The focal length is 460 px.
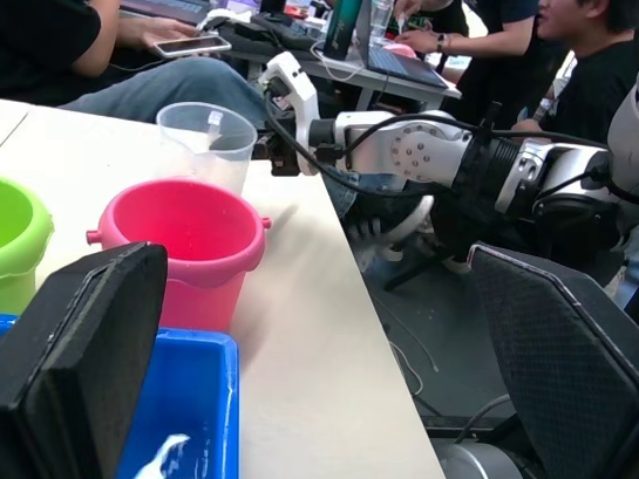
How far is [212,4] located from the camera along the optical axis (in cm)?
119.2

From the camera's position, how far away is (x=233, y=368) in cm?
22.1

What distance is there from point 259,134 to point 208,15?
2.526 ft

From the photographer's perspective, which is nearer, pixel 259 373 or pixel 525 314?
pixel 525 314

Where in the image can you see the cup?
[208,141]

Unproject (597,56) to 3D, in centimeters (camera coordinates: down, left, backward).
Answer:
(-40.4, -61.4, -101.8)

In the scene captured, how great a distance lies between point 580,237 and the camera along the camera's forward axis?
0.347 metres

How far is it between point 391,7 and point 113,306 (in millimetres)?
1335

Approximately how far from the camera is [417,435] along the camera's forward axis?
30.9cm

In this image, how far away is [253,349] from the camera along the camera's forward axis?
33.4 centimetres

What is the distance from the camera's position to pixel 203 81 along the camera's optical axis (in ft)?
2.416

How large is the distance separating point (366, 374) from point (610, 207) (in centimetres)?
21.4

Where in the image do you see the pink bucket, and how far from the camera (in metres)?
(178,233), 0.341 metres

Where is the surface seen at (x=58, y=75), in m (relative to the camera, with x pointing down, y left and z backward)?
(-0.316, 0.504, -0.863)

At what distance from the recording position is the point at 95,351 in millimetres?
59

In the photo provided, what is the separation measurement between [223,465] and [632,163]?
12.58 inches

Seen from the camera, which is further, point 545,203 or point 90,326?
point 545,203

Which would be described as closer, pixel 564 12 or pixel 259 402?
pixel 259 402

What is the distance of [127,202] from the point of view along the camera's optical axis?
0.296 metres
